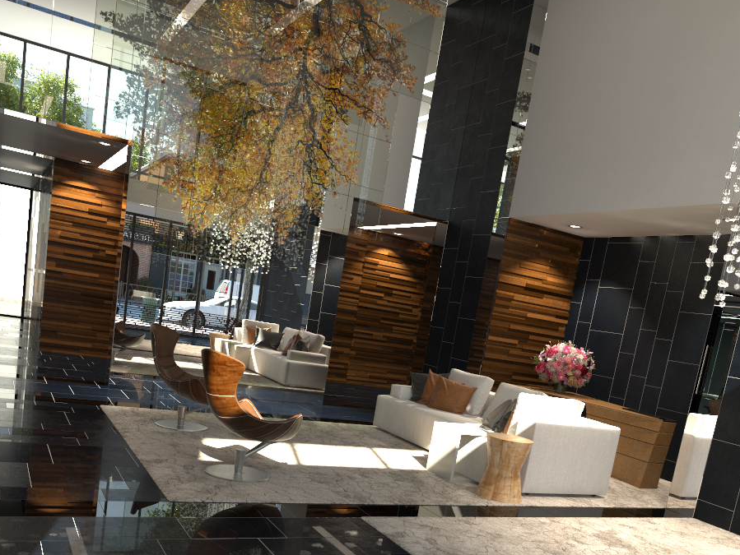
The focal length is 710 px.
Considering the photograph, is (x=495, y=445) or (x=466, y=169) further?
(x=466, y=169)

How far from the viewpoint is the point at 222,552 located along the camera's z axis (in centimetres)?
349

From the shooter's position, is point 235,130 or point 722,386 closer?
point 722,386

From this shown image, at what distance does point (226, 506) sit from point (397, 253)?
9495 mm

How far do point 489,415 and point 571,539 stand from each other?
2.12m

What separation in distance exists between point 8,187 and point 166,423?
11.7 m

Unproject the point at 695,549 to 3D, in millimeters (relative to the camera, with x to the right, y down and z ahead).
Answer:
(2434, 1991, 4962)

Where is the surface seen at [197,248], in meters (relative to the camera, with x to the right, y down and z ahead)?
(-1.86, -0.29, 7.96)

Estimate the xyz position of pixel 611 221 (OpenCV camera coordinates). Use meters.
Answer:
(2.75, -0.61, 8.42)

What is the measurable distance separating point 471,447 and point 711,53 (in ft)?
14.0

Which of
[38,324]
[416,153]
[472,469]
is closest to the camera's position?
[472,469]

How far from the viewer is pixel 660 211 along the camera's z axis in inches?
292

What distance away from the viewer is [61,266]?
10894mm

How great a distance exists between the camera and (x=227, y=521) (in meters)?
4.01

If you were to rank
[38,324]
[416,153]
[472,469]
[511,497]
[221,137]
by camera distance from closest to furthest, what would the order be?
[511,497], [472,469], [221,137], [416,153], [38,324]

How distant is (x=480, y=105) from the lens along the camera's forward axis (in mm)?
10355

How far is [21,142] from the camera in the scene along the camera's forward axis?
32.9 ft

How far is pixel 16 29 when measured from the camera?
26.3 feet

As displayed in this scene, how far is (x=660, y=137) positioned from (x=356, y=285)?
6.68m

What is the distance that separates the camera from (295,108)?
8.45 metres

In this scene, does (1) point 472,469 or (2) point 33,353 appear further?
(2) point 33,353

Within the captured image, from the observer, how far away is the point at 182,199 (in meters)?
8.80

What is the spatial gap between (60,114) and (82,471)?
4.87m
